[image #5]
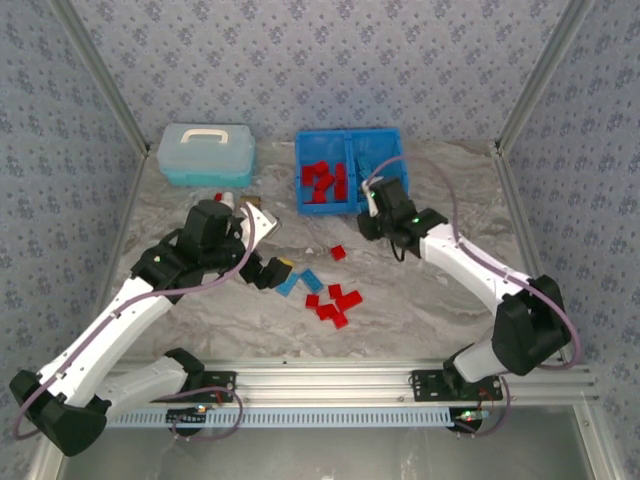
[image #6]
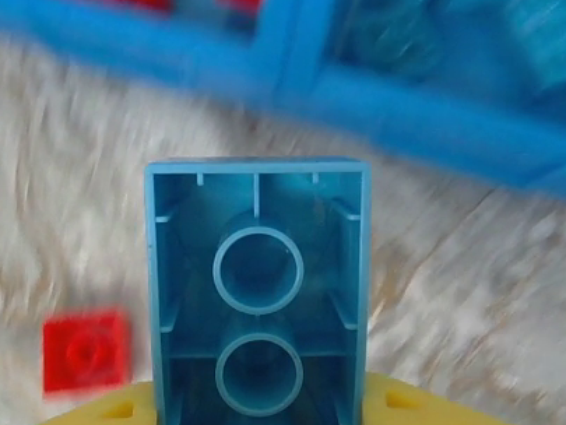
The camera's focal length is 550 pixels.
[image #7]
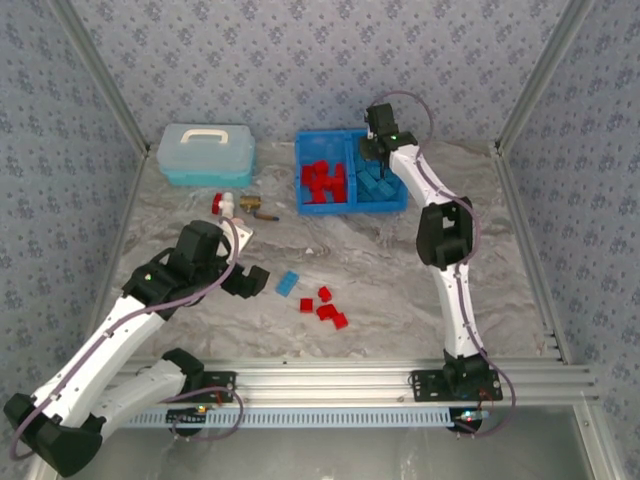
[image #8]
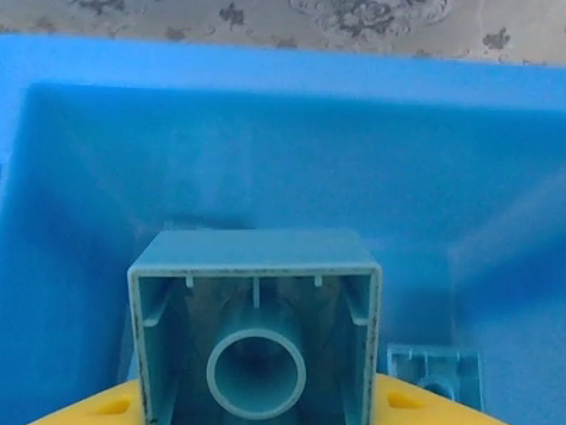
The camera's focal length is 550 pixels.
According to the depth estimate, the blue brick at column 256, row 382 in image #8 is 7.3 centimeters from the camera.
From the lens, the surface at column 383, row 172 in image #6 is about 26.5 centimeters away.
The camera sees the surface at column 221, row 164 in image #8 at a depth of 14.6 centimeters.
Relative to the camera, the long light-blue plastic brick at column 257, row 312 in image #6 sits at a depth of 8.3 centimeters.
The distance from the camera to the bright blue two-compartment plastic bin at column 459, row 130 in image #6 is 21.2 centimeters.
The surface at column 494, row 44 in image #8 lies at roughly 24.4 centimeters from the camera.
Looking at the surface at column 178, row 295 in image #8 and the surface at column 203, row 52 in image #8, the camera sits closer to the surface at column 178, row 295 in image #8.
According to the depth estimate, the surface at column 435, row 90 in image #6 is 27.2 centimeters from the camera.
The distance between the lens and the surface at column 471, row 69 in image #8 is 12.0 centimeters.
